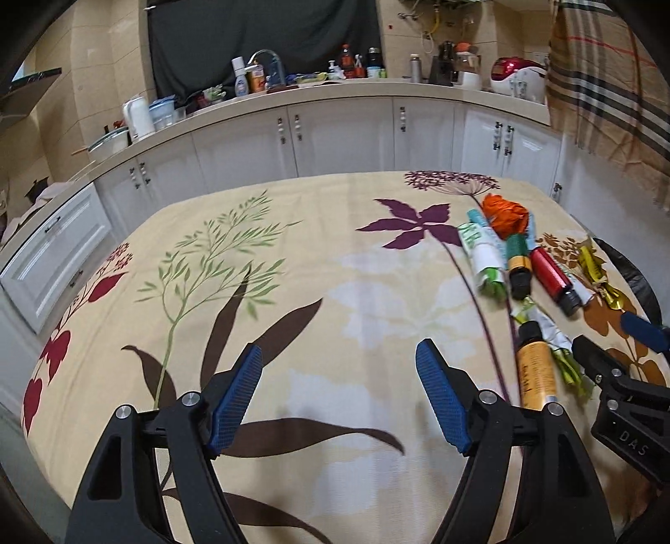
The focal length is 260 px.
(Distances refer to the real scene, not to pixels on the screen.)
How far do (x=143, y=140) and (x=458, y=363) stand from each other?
1356mm

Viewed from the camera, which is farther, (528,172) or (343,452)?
(528,172)

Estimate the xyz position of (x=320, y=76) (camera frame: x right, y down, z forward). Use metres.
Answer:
(-0.107, -1.203, 1.157)

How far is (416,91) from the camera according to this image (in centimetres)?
81.2

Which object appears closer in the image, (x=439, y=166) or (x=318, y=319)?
(x=318, y=319)

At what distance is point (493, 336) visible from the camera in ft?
0.52

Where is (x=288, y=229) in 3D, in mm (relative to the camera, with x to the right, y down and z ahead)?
(-57, -60, 287)

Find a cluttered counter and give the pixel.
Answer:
(293, 84)

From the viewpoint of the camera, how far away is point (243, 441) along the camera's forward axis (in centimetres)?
12.1

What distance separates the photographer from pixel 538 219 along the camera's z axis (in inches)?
10.46

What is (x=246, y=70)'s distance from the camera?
35.73 inches

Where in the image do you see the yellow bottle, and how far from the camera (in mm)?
(536, 373), 111 mm

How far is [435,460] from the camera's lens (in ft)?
0.34

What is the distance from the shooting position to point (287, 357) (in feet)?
0.54

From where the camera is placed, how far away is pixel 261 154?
969mm

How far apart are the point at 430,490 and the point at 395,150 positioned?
3.835 ft

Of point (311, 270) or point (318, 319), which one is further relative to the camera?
point (311, 270)

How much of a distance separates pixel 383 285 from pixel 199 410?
166 mm

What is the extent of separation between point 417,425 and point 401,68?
1.73 m
